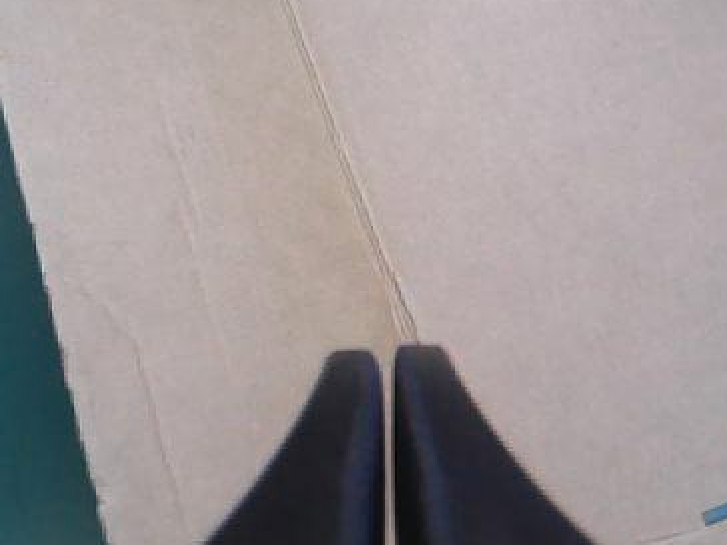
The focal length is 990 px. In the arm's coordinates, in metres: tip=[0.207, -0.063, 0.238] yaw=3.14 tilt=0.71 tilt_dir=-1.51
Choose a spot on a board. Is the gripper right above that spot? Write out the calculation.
Board: pixel (585, 131)
Spot straight below the gripper: (419, 477)
Offset right in the image ≈ 0.057 m
Offset up in the image ≈ 0.102 m
Image right, in the arm's axes = (cos(yaw), sin(yaw)) = (cos(3.14), sin(3.14)) = (-1.000, 0.002)
Image up, in the arm's axes = (-sin(yaw), cos(yaw)) = (-0.002, -1.000)
Move = offset right × image right + offset up × image up = 0.057 × (-1.000, 0.002) + 0.102 × (-0.002, -1.000) = (-0.057, -0.102) m
New position = tip + move = (0.207, -0.063) + (-0.057, -0.102) = (0.150, -0.165) m
Length of the move = √((-0.057)² + (-0.102)²) = 0.117 m
Lined up (within 0.02 m)? 0.117 ≥ 0.02, so no
